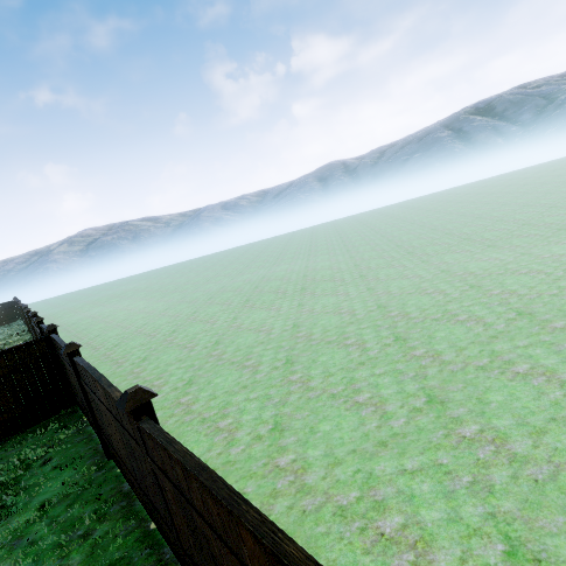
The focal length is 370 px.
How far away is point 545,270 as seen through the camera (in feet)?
34.3

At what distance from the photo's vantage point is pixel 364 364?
305 inches

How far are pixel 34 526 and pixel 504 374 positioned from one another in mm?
7583

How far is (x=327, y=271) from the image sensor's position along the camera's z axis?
60.9 ft

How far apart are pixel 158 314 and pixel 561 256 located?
1670 cm

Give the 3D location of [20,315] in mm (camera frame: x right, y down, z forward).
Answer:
(-22729, 2810, 31294)

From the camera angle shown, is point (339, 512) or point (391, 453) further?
point (391, 453)

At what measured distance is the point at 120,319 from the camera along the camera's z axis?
2071 centimetres

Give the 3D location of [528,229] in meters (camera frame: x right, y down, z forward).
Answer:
(10.33, -2.30, 16.27)

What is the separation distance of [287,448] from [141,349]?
909 centimetres

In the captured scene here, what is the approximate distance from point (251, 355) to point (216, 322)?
4655 mm

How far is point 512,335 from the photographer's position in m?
7.32

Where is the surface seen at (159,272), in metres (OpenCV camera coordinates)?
(-15.80, -1.36, 46.59)

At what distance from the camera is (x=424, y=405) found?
5.95 meters

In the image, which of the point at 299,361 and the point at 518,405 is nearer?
the point at 518,405

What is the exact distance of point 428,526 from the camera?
3.99 m

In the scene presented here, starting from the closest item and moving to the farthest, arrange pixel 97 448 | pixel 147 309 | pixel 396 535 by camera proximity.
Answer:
pixel 396 535, pixel 97 448, pixel 147 309

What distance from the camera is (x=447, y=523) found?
3.98 metres

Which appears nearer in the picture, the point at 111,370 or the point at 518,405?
the point at 518,405

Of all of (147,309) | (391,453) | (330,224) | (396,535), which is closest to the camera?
(396,535)

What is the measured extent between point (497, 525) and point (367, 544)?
128 centimetres

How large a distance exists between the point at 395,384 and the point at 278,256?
78.2ft

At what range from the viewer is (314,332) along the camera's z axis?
10.4m
